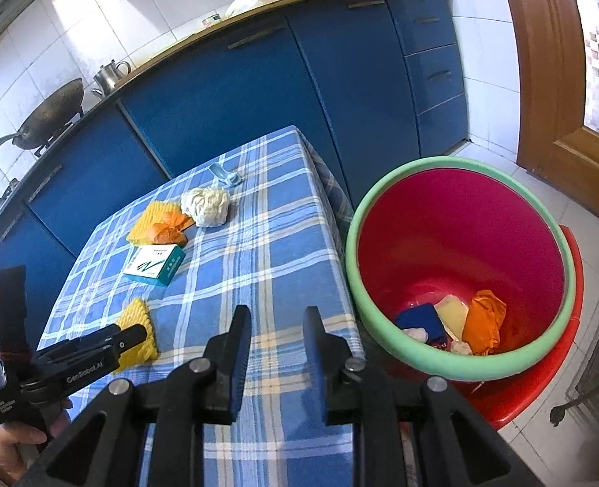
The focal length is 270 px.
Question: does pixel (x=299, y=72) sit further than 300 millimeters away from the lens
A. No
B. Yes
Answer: B

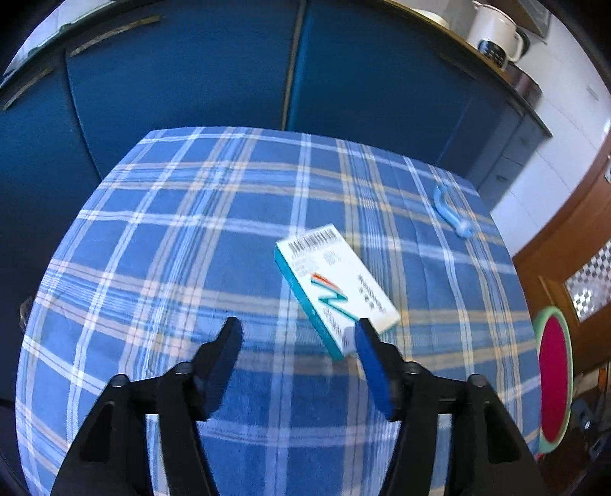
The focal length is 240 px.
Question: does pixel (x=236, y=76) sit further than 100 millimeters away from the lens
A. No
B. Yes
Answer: B

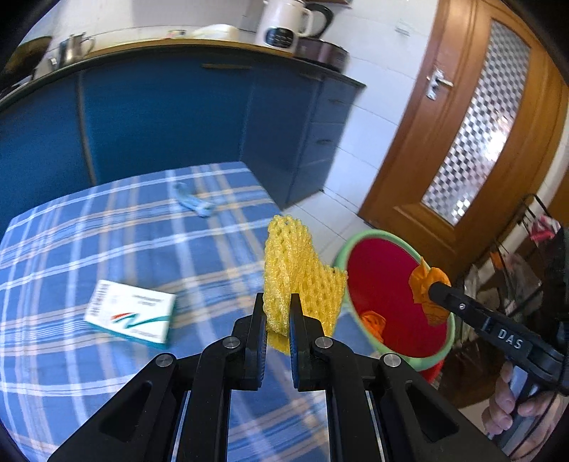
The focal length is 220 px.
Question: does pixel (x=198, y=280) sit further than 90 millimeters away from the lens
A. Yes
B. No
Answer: A

